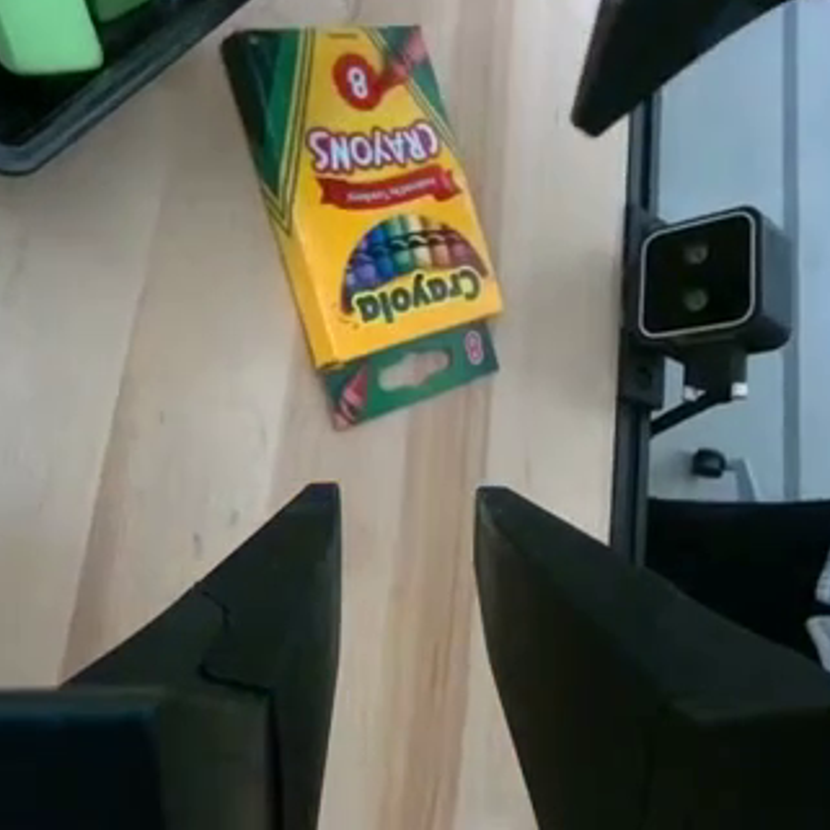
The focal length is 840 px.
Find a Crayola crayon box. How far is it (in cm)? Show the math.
Pixel: (368, 205)
Endpoints: (315, 28), (428, 396)
Apparent span = √((428 − 315)² + (396 − 28)²) = 385 px
Actual span ≈ 11.5 cm
Depth = focal length × actual span / apparent span = 840 × 11.5 / 385 = 25.1 cm
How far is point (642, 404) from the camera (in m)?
0.318
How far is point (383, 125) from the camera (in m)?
0.254
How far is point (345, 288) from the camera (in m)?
0.237
